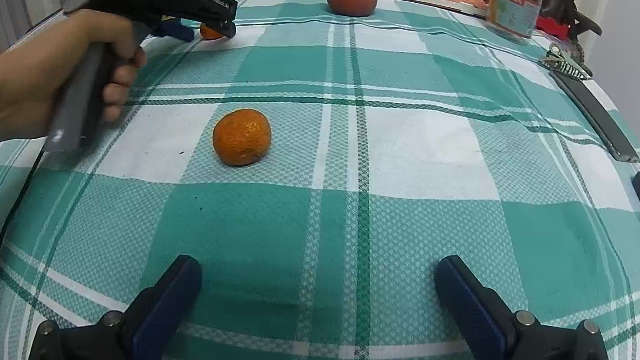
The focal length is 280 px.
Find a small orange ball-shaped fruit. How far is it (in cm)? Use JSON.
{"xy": [241, 136], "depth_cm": 13.3}
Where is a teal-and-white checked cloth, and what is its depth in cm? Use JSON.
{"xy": [424, 138], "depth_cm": 16.1}
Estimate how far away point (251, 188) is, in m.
0.14
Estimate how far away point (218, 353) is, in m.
0.09
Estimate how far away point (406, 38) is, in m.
0.27
